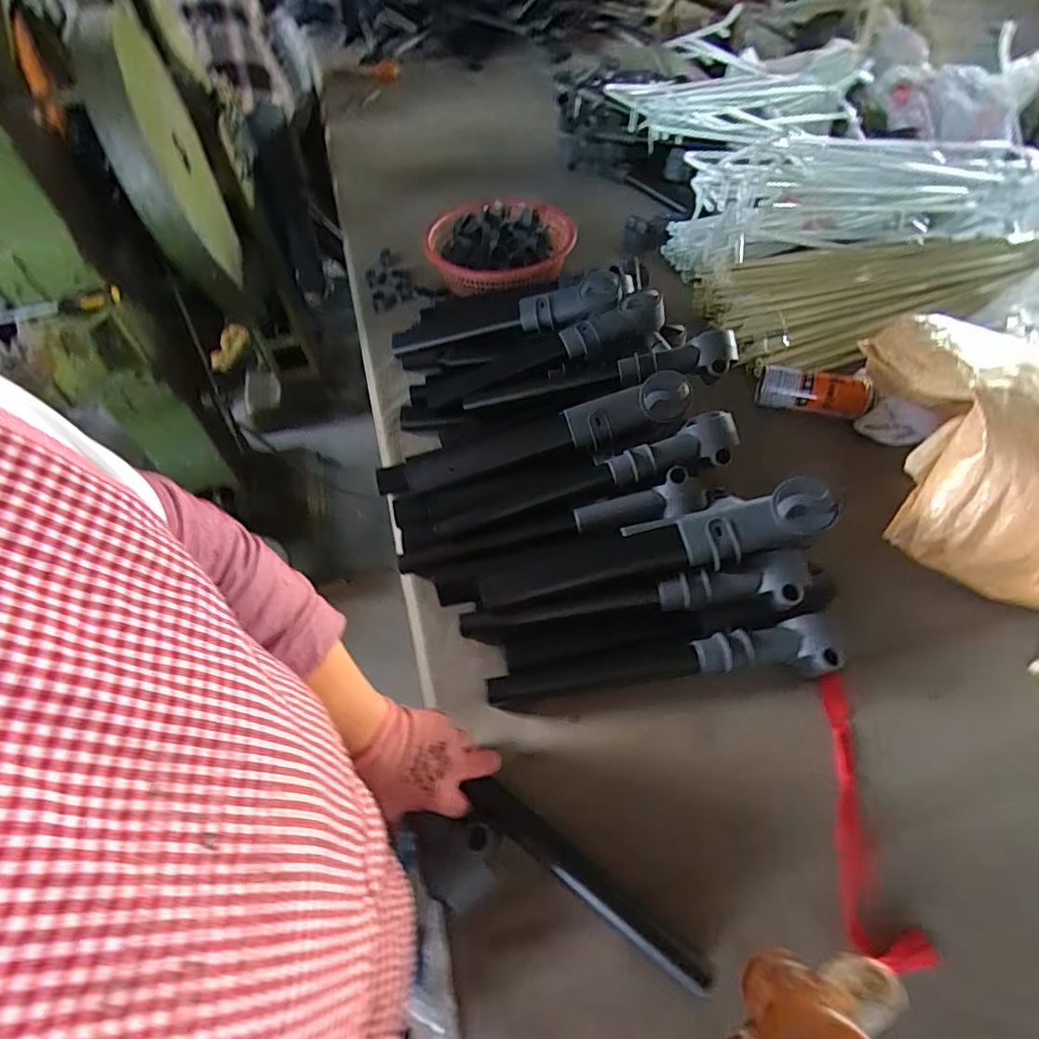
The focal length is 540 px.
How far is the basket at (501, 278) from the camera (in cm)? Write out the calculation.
Endpoints: (423, 252), (578, 231)
Physical size ≈ 32.5 cm
Size in pixels = √((578 − 423)² + (252 − 231)²) = 156 px
Distance from the camera = focal length × physical size ÷ size in pixels = 540 × 32.5 ÷ 156 = 112.5 cm
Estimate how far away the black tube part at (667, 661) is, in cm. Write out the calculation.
Endpoints: (489, 679), (837, 643)
Physical size ≈ 38.3 cm
Size in pixels = √((837 − 489)² + (679 − 643)²) = 350 px
Distance from the camera = focal length × physical size ÷ size in pixels = 540 × 38.3 ÷ 350 = 59.1 cm
